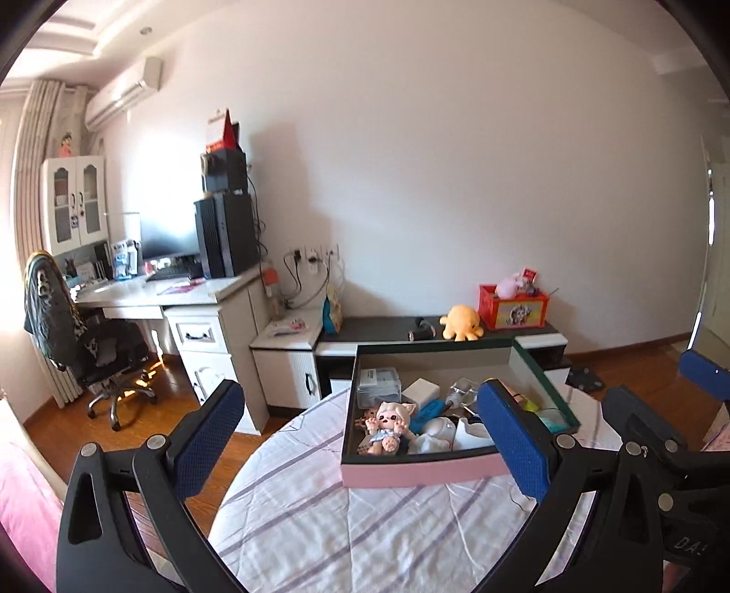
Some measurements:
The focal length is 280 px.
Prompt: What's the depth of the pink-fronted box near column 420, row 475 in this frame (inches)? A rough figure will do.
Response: Close to 10 in.

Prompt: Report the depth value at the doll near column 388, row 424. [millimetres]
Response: The depth is 284 mm.

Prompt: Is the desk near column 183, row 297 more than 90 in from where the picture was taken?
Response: No.

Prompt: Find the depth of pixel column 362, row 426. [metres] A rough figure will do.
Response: Maybe 0.31 m.

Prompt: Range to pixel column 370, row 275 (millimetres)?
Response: Roughly 1417 mm from the viewpoint.

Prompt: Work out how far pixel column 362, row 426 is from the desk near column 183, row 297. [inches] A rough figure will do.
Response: About 38 in apart.

